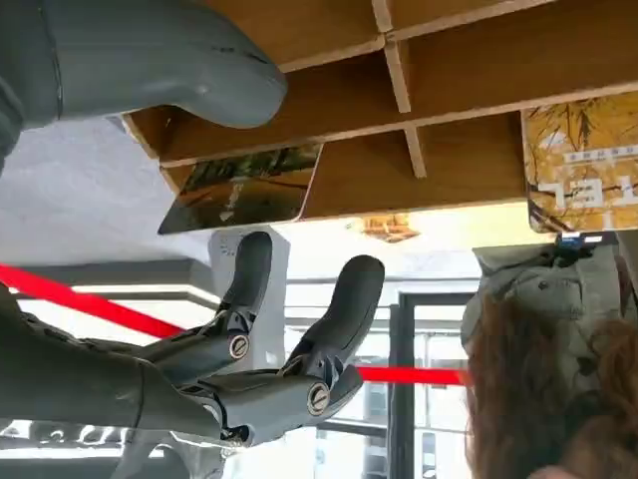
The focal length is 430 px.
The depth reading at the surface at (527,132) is 14 centimetres.
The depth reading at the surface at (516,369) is 72 centimetres.
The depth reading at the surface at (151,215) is 261 centimetres.
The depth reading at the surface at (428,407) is 347 centimetres.
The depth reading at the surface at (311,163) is 14 centimetres.
